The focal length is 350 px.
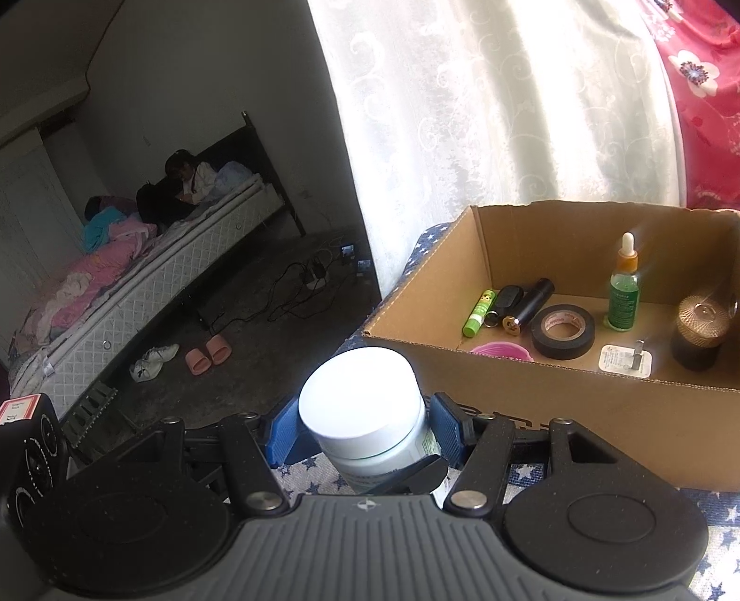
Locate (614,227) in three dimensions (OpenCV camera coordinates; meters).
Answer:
(0.234, -0.072, 0.273)

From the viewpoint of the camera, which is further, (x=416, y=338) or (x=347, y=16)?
(x=347, y=16)

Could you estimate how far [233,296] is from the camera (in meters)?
1.935

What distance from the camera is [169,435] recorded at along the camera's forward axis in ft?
0.241

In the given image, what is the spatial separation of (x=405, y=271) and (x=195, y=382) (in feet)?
4.102

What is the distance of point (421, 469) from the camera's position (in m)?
0.125

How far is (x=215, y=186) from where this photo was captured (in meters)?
2.071

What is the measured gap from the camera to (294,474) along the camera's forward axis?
0.935 feet

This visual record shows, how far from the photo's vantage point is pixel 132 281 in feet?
4.762

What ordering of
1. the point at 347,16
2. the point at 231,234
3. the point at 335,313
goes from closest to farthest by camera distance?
1. the point at 347,16
2. the point at 335,313
3. the point at 231,234

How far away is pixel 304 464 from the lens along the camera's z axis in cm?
29.0

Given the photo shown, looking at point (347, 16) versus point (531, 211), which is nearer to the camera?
point (531, 211)

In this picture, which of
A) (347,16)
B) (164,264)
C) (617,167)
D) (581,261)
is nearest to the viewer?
(581,261)

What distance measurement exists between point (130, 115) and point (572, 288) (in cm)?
348.5

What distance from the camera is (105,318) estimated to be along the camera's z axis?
130.5 centimetres

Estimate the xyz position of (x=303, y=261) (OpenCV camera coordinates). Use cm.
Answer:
(-37.4, -22.1, 196.2)

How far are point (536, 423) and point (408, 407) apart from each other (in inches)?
4.98

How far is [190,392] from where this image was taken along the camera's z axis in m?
1.349

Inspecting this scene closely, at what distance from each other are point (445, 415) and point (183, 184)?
2.728 m

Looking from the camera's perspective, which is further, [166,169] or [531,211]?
[166,169]

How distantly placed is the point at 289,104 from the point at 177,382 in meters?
1.661

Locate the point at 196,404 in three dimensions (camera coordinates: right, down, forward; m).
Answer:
(-0.713, 0.419, 1.270)

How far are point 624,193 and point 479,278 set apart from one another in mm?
898
